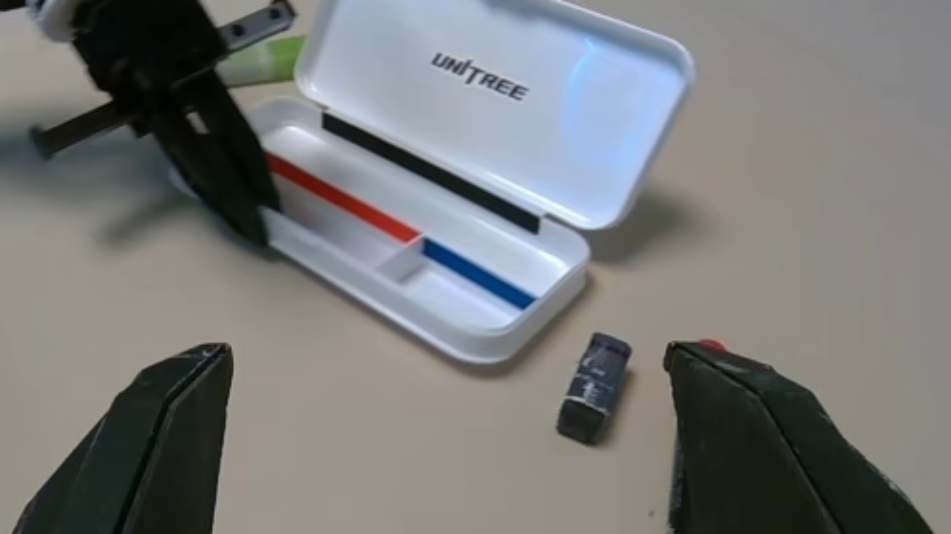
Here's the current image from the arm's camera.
Which one's further back, the pencil case or the small dark block? The pencil case.
How wide must the gripper open to fit around the small dark block? 2 cm.
